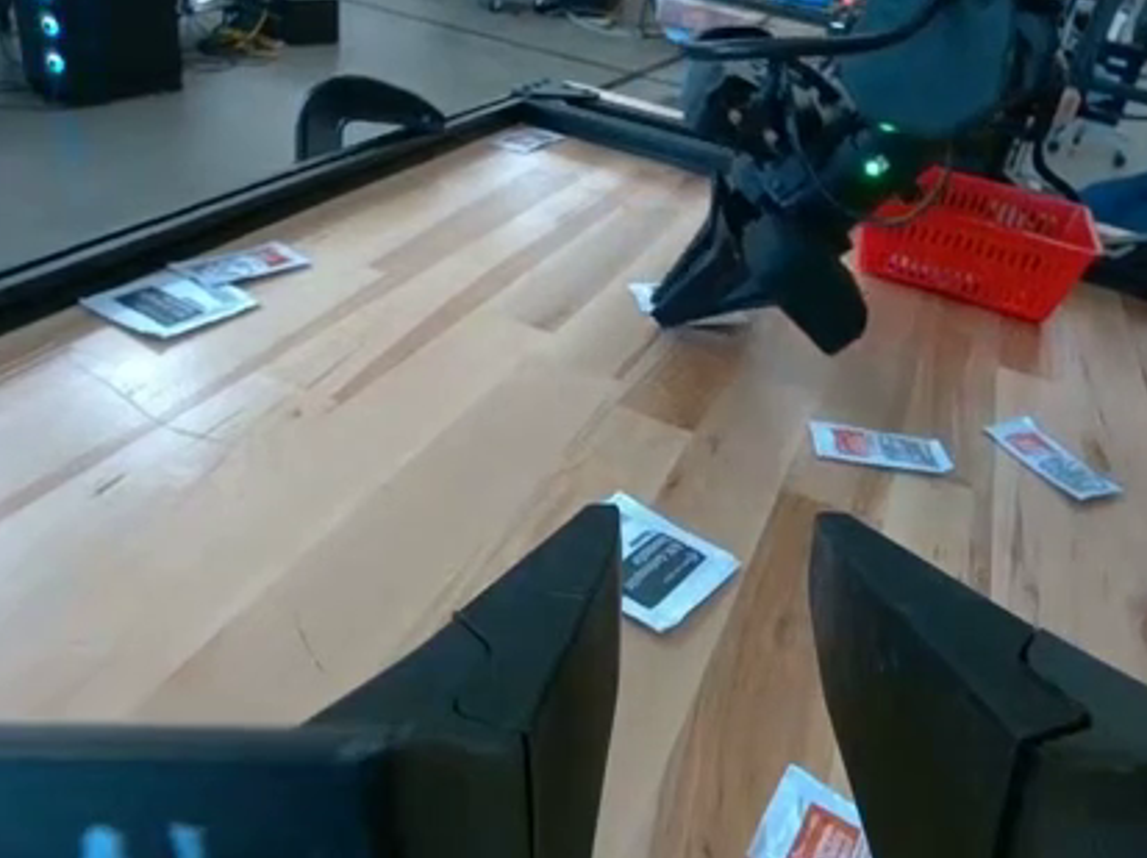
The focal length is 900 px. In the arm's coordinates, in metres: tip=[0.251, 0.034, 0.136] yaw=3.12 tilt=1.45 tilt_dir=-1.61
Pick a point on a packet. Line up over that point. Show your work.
Packet: at (665, 562)
Going straight down, the gripper lands: below the picture
Offset right in the picture ~ 0.019 m
Offset up in the picture ~ 0.176 m
Picture right, in the arm's axes = (cos(yaw), sin(yaw)) = (cos(3.12), sin(3.12)) = (-1.000, 0.022)
Picture up, in the arm's axes = (-sin(yaw), cos(yaw)) = (-0.022, -1.000)
Move = offset right * picture right + offset up * picture up = 0.019 * (-1.000, 0.022) + 0.176 * (-0.022, -1.000) = (-0.023, -0.176) m
New position = tip + move = (0.251, 0.034) + (-0.023, -0.176) = (0.228, -0.142) m
Distance to move = sqrt((-0.023)**2 + (-0.176)**2) = 0.177 m
Lined up before moving (within 0.02 m)? 0.177 >= 0.02, so no
